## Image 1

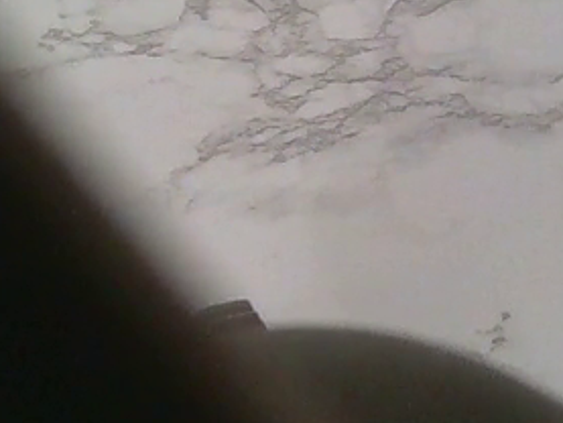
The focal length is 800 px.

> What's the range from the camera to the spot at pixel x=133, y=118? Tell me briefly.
Roughly 33.3 centimetres.
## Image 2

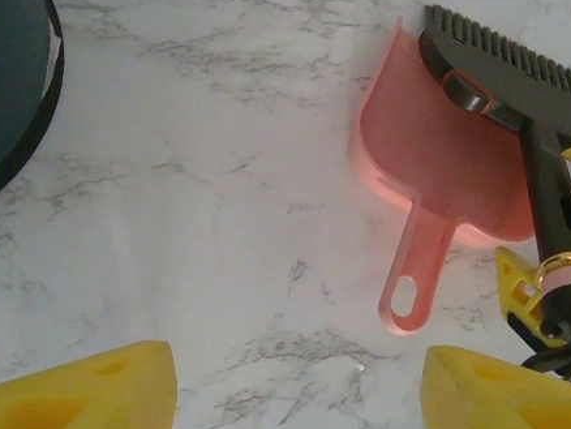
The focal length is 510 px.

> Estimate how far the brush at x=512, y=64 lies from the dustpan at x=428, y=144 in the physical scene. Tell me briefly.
I get 9.1 centimetres.
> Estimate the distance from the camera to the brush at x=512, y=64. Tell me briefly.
Maybe 33.8 centimetres.
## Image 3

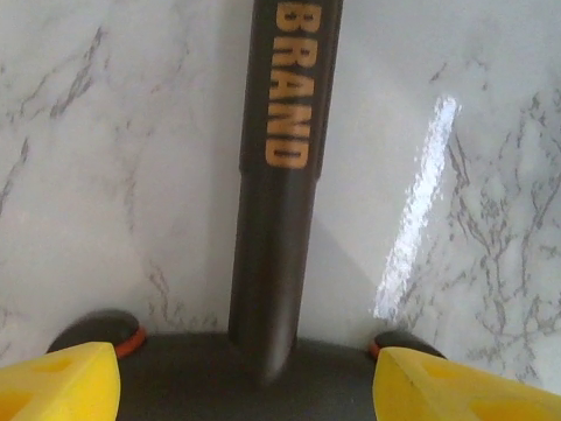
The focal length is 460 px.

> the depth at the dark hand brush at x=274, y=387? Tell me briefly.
That's 12.8 centimetres.
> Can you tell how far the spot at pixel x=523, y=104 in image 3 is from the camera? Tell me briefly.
15.2 centimetres.
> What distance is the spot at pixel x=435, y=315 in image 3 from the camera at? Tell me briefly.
Estimated at 14.9 centimetres.
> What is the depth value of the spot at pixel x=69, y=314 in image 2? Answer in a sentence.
The camera is 26.9 centimetres from the spot at pixel x=69, y=314 in image 2.
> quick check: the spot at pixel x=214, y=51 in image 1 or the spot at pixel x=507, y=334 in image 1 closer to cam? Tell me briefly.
Looks like the spot at pixel x=507, y=334 in image 1.
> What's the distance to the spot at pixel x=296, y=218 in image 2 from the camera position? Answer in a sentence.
The camera is 30.9 centimetres from the spot at pixel x=296, y=218 in image 2.
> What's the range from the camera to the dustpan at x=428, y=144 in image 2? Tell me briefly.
I'd estimate 31.2 centimetres.
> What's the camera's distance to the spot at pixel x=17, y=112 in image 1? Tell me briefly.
Roughly 33.2 centimetres from the viewpoint.
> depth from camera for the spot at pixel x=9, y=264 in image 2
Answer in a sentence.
The spot at pixel x=9, y=264 in image 2 sits about 27.0 centimetres away.
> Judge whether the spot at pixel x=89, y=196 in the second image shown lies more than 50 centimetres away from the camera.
No.
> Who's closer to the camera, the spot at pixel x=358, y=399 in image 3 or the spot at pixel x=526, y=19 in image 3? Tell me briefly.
the spot at pixel x=358, y=399 in image 3
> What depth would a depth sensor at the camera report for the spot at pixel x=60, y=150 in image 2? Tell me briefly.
It's 29.1 centimetres away.
